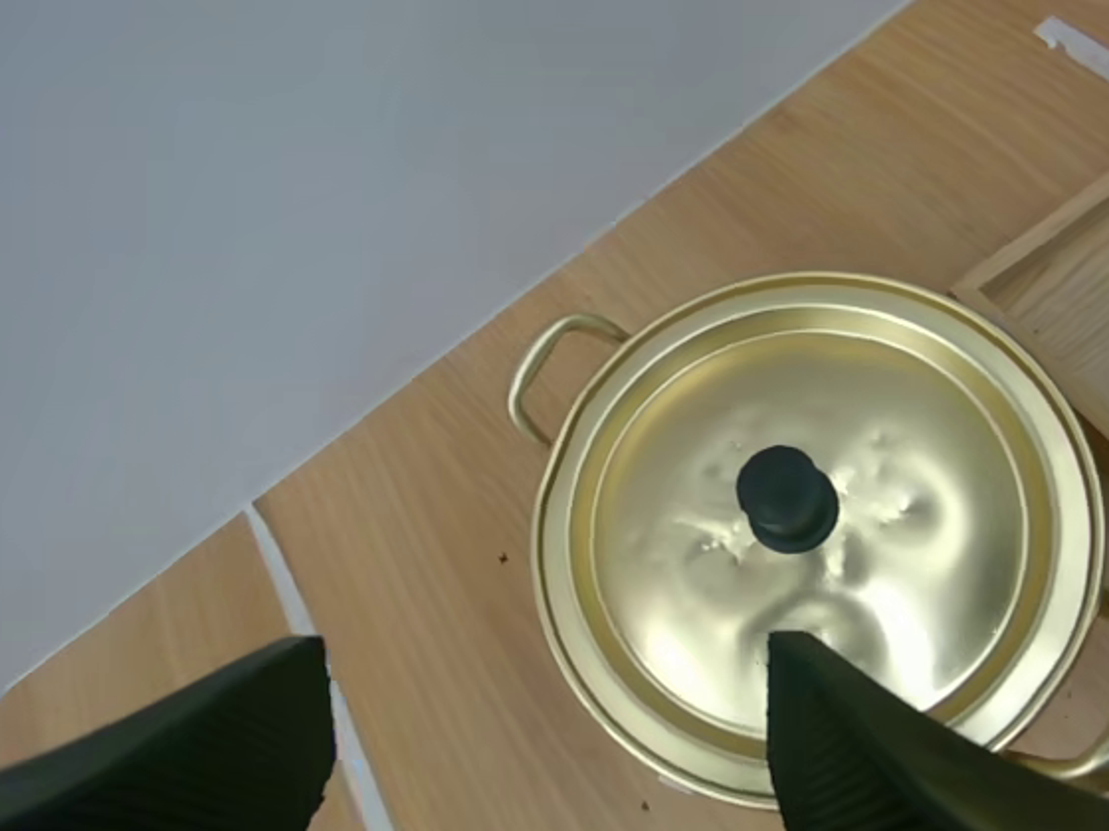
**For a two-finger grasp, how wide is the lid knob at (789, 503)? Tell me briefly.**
About 24 millimeters.

